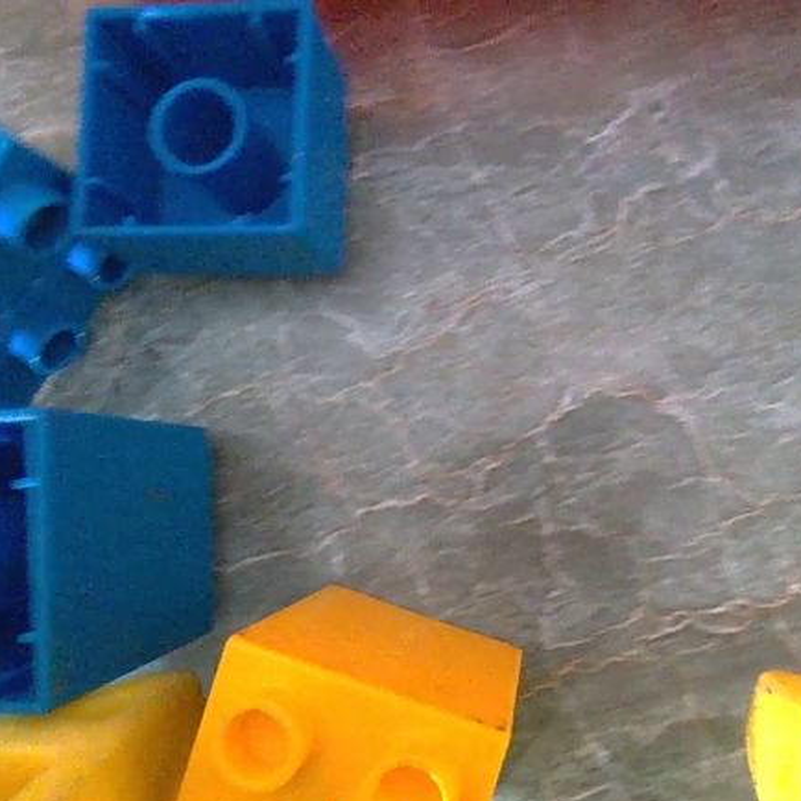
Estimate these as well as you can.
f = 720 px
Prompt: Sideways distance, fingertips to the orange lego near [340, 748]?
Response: 14 millimetres left

